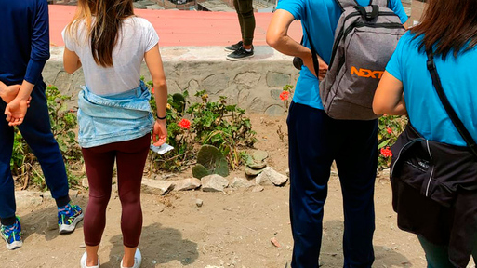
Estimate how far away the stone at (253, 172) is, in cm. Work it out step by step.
Edges: (243, 167), (266, 166)
Actual span ≈ 13.3 cm
Apparent span = sqrt((266 - 243)^2 + (167 - 166)^2) = 23 px
Focal length ≈ 580 px
Distance = focal length * actual span / apparent span = 580 * 13.3 / 23 = 335.4 cm
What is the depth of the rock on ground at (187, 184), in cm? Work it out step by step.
Edges: (174, 185), (201, 183)
Actual span ≈ 14.7 cm
Apparent span = sqrt((201 - 174)^2 + (185 - 183)^2) = 27 px
Distance = focal length * actual span / apparent span = 580 * 14.7 / 27 = 315.8 cm
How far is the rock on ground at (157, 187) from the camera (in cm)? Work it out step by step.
Edges: (141, 185), (173, 188)
Actual span ≈ 17.0 cm
Apparent span = sqrt((173 - 141)^2 + (188 - 185)^2) = 32 px
Distance = focal length * actual span / apparent span = 580 * 17.0 / 32 = 308.1 cm
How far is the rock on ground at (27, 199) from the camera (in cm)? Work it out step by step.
Edges: (15, 199), (43, 199)
Actual span ≈ 14.5 cm
Apparent span = 43 - 15 = 28 px
Distance = focal length * actual span / apparent span = 580 * 14.5 / 28 = 300.4 cm
